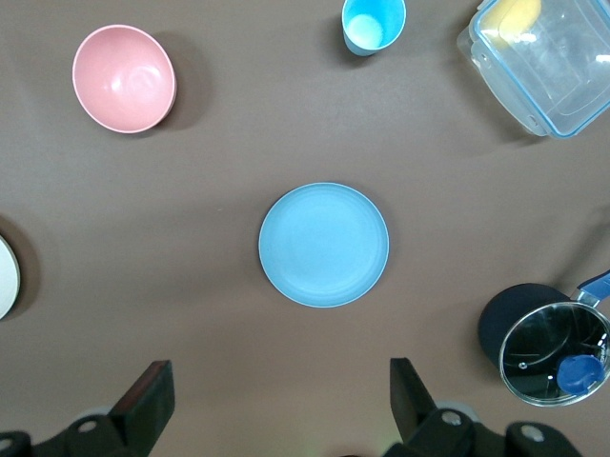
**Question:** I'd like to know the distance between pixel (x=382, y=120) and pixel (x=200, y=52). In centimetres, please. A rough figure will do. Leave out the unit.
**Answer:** 28

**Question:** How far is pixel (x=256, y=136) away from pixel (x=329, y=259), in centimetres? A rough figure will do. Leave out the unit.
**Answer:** 22

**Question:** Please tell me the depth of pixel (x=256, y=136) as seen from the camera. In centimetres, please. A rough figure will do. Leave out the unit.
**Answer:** 56

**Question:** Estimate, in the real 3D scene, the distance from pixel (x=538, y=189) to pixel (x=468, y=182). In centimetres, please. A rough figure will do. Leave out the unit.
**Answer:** 11

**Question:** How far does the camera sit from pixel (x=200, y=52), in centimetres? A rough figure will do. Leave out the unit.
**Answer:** 53

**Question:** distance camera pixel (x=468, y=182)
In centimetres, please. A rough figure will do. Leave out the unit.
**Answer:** 57

